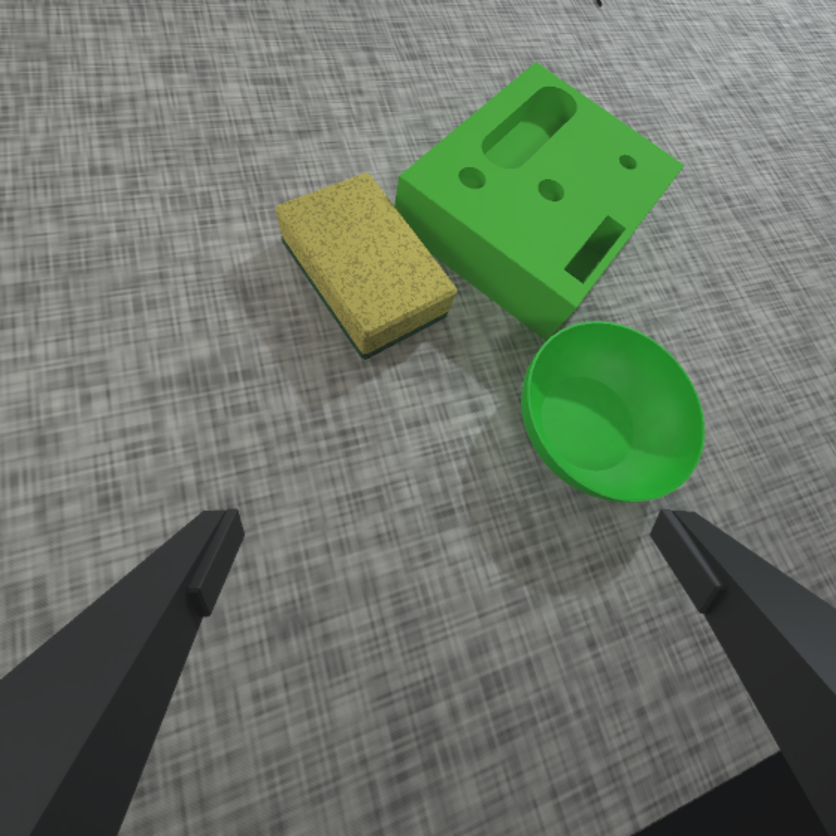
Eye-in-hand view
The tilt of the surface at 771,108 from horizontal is 0 deg.
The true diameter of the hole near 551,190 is 17 millimeters.
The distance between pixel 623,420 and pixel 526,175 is 161 millimeters.
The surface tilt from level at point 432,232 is 90 deg.
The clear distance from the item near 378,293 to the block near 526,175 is 7 millimeters.
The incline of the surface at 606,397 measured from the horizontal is 0 deg.
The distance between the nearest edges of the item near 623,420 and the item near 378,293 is 56 millimeters.
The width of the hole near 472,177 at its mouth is 17 millimeters.
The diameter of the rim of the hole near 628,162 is 13 millimeters.
